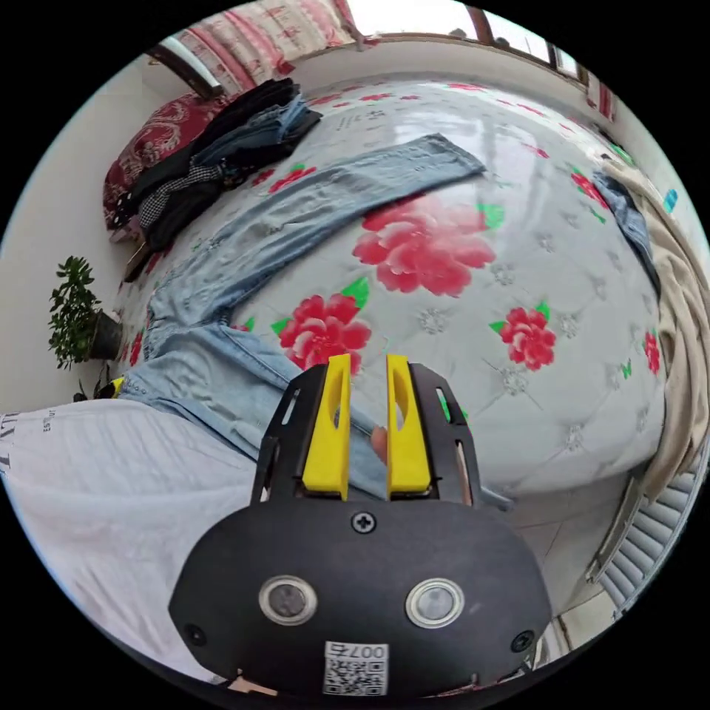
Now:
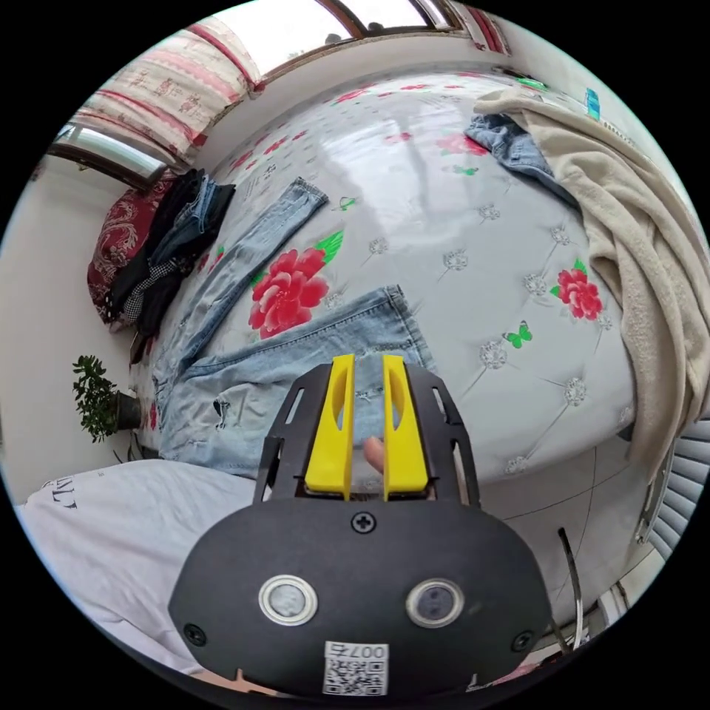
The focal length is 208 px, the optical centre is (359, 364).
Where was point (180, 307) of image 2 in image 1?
[214, 221]
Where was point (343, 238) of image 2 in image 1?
[510, 220]
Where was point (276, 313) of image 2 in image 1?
[418, 262]
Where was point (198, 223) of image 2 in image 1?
[278, 131]
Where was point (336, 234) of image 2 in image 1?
[500, 212]
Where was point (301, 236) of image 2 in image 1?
[450, 191]
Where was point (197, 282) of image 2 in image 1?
[250, 196]
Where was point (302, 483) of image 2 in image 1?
on the gripper
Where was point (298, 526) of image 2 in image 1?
on the gripper
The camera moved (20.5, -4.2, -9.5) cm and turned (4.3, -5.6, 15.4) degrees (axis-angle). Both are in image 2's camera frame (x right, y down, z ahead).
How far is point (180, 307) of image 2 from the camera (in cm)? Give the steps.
In image 1: (214, 221)
Lens distortion: too large to triangulate
Depth by eye ~ 57.4 cm
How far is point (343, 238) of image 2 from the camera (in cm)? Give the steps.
In image 1: (510, 220)
Lens distortion: too large to triangulate
Depth by eye ~ 30.3 cm
